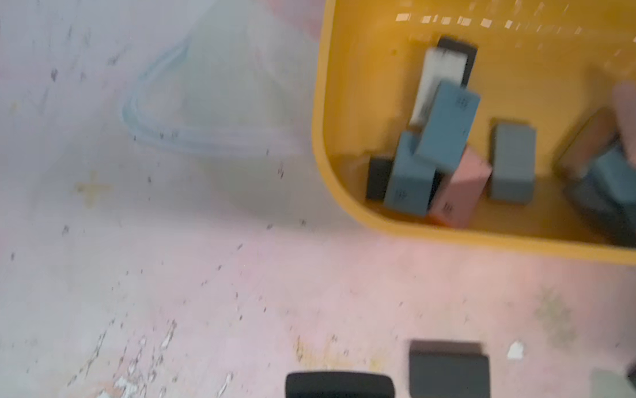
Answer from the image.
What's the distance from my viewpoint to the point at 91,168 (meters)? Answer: Relative to the camera, the point at 91,168 sits at a depth of 0.26 m.
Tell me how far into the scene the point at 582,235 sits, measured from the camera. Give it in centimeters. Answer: Along the camera's viewing axis, the point at 582,235 is 23 cm out.
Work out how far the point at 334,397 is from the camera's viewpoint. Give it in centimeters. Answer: Along the camera's viewing axis, the point at 334,397 is 9 cm out.
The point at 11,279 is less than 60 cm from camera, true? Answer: yep
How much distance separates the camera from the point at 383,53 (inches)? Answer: In camera coordinates, the point at 383,53 has a depth of 10 in.
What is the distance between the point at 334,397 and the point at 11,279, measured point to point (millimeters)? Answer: Straight-line distance, the point at 334,397 to the point at 11,279: 260 mm.
